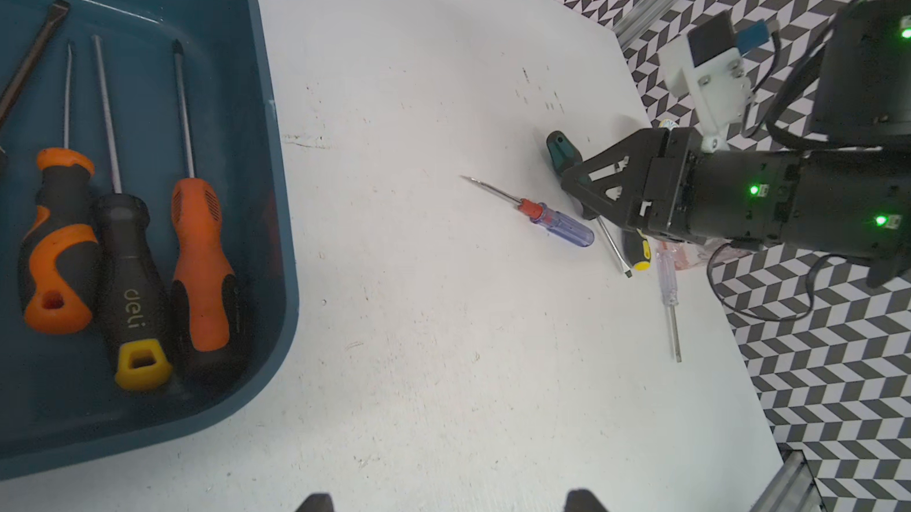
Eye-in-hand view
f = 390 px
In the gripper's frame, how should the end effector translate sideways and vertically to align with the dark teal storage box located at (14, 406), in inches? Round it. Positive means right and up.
(-7, -1)
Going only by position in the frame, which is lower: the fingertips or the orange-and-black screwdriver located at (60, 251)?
the fingertips
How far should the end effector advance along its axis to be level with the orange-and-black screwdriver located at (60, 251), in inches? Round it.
3
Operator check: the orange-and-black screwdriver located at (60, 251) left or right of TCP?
left
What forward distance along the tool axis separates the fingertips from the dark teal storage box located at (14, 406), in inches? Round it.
2
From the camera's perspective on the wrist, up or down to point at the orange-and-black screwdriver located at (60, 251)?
up
